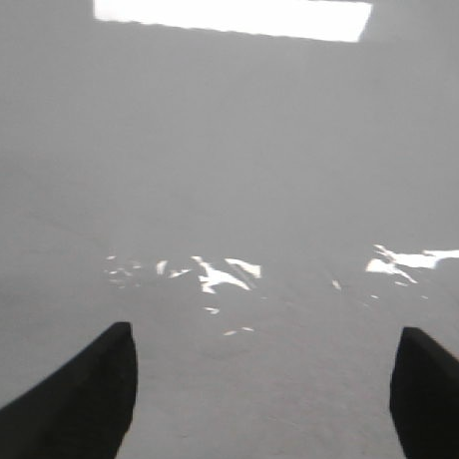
To center the whiteboard at <269, 150> on the gripper's axis, what sideways and vertical motion is required? Reply in plain English.
Aiming the tool tip at the whiteboard at <269, 150> without moving forward requires 0.3 cm right and 2.0 cm up.
Compute the distance along the gripper's forward axis from the finger tips to the whiteboard at <269, 150>. Reply in plain English.
Projected onto the approach axis, the distance from the fingertips to the whiteboard at <269, 150> comes to 13.5 cm.
